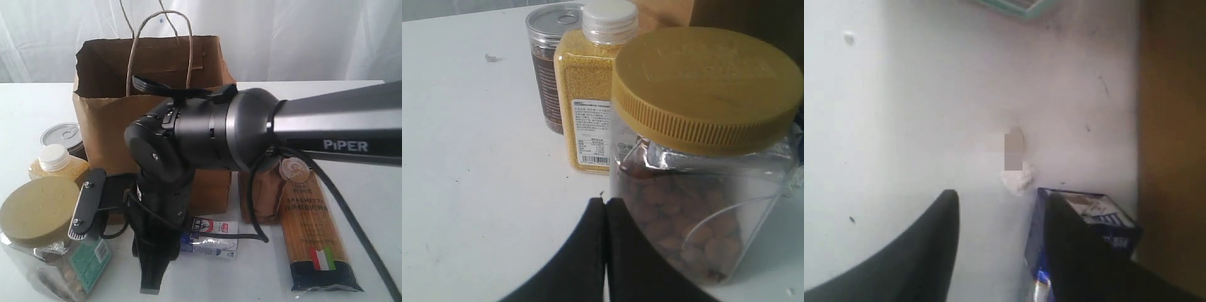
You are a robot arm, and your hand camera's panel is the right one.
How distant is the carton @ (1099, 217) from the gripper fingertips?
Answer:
Approx. 6.3cm.
